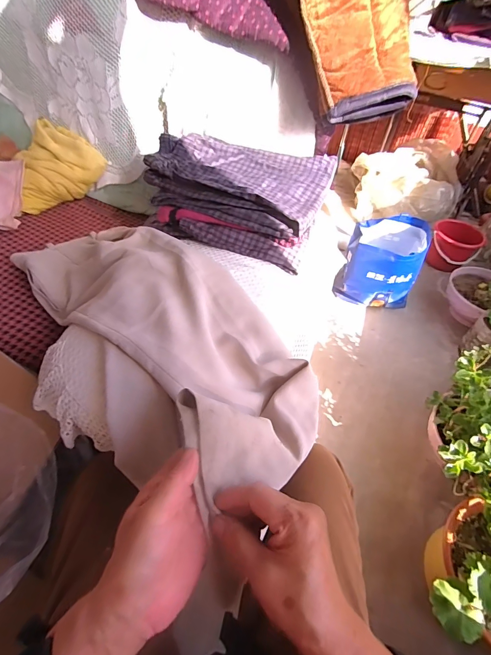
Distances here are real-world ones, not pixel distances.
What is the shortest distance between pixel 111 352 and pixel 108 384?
0.043m

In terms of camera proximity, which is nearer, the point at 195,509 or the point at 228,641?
the point at 195,509

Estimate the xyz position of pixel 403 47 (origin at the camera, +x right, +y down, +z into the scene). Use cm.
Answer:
(24.7, -43.7, 52.6)

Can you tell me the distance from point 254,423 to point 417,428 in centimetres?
86.0

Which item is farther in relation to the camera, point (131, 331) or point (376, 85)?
point (376, 85)

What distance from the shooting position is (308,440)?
36.9cm

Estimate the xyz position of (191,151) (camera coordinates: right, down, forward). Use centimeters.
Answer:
(-10.3, -33.7, 64.4)

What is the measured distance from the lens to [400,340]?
1316 mm

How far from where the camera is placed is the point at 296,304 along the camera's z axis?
4.506 feet

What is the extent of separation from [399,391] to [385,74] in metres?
0.923

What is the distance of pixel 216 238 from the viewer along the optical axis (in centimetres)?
57.5

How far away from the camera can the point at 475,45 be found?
1.445 m

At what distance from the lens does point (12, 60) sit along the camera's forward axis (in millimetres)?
809

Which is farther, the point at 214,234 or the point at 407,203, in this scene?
the point at 407,203

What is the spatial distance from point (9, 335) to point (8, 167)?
0.481 metres

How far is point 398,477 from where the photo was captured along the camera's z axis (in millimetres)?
927

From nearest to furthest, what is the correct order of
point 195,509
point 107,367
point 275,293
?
point 195,509
point 107,367
point 275,293

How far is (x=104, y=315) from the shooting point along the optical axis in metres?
0.455

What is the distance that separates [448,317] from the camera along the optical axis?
4.753ft

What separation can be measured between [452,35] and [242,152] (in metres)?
1.555

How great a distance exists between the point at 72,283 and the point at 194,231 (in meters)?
0.252

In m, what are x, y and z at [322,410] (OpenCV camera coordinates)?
(0.242, 0.260, 1.054)

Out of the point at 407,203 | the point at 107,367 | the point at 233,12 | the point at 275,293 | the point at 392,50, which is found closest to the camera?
the point at 107,367
